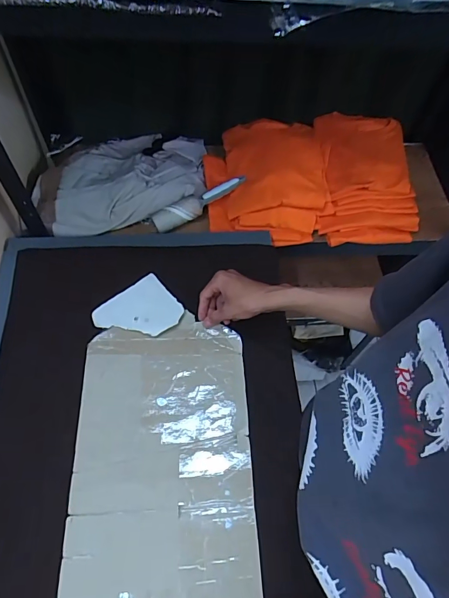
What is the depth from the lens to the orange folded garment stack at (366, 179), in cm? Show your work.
Edges: (365, 117), (365, 243)
Physical span across the line of sight ≈ 28.3 cm
Span in pixels = 243 − 117 = 126 px
Focal length ≈ 400 px
Depth = focal length × physical span / span in pixels = 400 × 28.3 / 126 = 89.8 cm
